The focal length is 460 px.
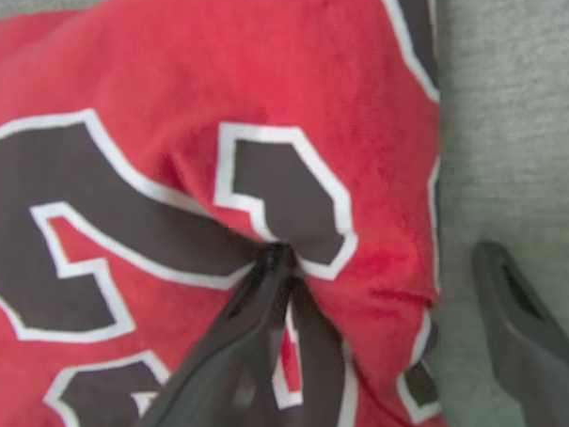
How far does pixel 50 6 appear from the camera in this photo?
0.481 ft

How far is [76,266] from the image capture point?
0.308ft

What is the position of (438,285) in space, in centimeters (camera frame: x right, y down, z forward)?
(2.8, 1.3, 8.2)

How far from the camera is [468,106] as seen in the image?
77mm

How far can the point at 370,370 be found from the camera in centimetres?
8.5

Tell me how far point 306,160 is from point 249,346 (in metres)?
0.032

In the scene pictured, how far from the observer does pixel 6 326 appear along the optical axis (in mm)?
108

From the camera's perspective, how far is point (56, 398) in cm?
11.1

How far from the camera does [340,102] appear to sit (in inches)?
2.86

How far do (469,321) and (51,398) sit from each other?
0.306 ft

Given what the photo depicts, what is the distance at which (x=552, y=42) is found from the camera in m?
0.068

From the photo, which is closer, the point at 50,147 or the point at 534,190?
the point at 534,190

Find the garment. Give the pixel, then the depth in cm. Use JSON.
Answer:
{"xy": [134, 66], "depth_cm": 8.6}

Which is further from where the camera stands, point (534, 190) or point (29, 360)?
point (29, 360)

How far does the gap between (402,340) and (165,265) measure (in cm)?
4.5

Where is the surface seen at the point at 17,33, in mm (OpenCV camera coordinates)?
(-69, -47, 136)

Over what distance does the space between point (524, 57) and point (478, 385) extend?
61 millimetres
